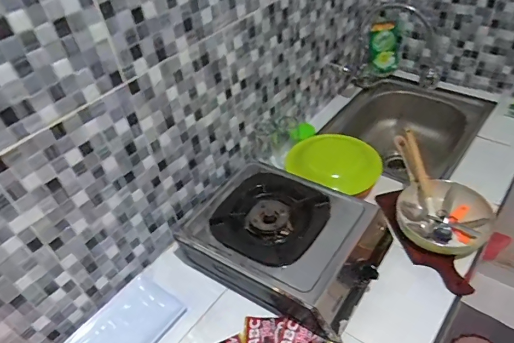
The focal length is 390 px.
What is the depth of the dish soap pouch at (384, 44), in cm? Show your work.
Edges: (385, 20), (382, 74)
True size ≈ 18.6 cm
Size in pixels = √((385 − 382)² + (74 − 20)²) = 54 px
Depth = focal length × true size ÷ size in pixels = 390 × 18.6 ÷ 54 = 134.3 cm
